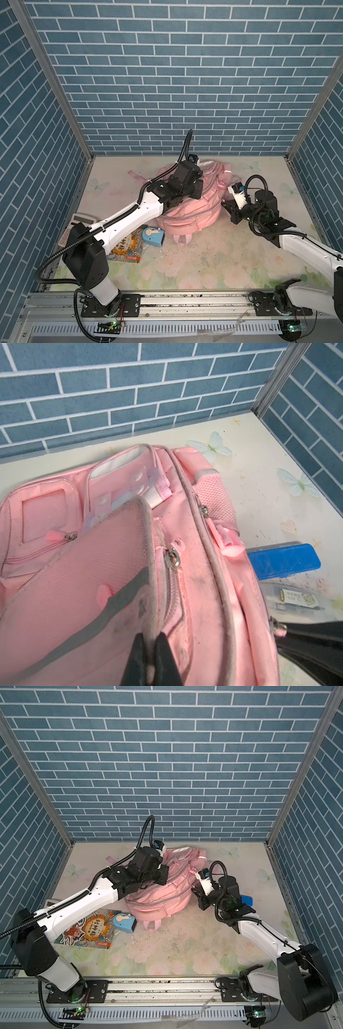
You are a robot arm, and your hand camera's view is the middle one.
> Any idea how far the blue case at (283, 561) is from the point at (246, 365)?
45.6 centimetres
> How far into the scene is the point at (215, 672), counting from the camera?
12.5 centimetres
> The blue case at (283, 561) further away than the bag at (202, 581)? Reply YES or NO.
YES
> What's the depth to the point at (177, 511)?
20.3 centimetres
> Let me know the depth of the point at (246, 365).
54.0 centimetres
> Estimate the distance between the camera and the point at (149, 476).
26.0 centimetres
